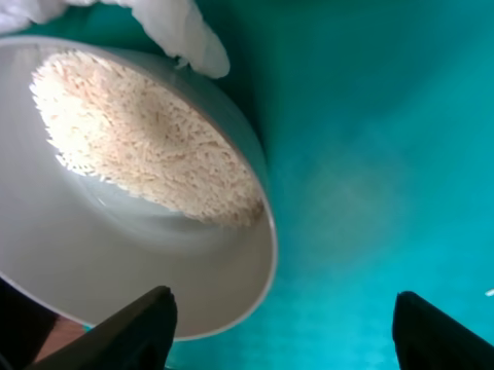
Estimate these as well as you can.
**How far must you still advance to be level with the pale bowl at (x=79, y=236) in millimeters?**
53 mm

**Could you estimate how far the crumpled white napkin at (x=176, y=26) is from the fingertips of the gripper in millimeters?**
83 mm

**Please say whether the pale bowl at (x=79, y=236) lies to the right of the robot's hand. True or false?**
false

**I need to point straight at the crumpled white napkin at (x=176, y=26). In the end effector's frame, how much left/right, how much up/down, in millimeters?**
29 mm to the left, then 71 mm up

